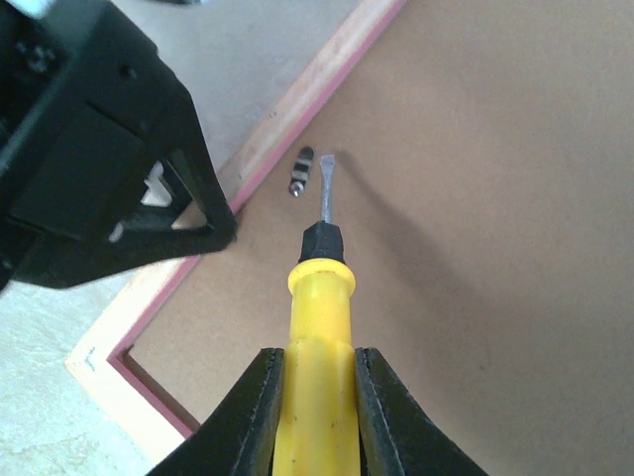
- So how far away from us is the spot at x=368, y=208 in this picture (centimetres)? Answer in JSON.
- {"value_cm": 17.0}
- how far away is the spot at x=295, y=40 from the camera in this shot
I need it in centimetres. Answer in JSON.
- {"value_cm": 20.5}
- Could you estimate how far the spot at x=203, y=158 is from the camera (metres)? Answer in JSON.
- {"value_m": 0.132}
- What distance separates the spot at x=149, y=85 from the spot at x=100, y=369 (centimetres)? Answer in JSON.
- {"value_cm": 14.0}
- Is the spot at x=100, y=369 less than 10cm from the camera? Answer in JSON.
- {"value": false}
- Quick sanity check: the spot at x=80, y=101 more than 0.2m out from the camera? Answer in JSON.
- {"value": false}
